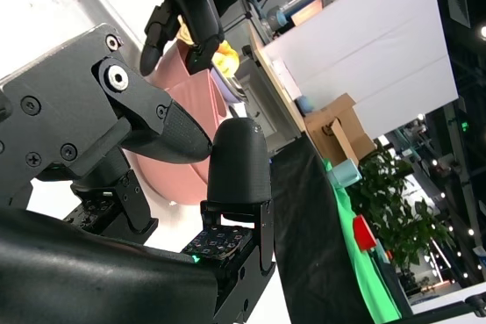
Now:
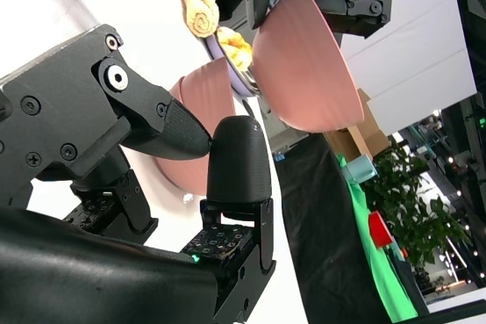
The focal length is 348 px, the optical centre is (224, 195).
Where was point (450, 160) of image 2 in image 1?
[434, 162]
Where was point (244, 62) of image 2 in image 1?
[230, 69]
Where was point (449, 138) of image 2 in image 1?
[433, 141]
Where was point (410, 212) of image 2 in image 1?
[395, 213]
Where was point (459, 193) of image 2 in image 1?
[443, 195]
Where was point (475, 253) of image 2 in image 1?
[459, 254]
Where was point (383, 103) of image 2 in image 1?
[369, 107]
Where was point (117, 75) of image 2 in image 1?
on the gripper
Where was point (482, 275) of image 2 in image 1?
[465, 275]
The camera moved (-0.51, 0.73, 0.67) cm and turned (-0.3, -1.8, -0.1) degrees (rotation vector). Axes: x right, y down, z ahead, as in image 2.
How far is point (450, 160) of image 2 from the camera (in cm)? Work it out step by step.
Same point in image 1: (434, 162)
Lens distortion: small
Without the rotation = (434, 162) rotated by (0.3, 1.8, 0.1) degrees = (449, 160)
Parallax in x = 449 - 450 = -1 px, too small to triangulate
Depth by eye ≈ 485.3 cm
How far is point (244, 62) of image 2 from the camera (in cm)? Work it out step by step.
Same point in image 1: (230, 69)
Lens distortion: small
Without the rotation = (230, 69) rotated by (0.3, 1.8, 0.1) degrees = (241, 67)
Parallax in y = 67 - 62 = 5 px, too small to triangulate
Depth by eye ≈ 76.1 cm
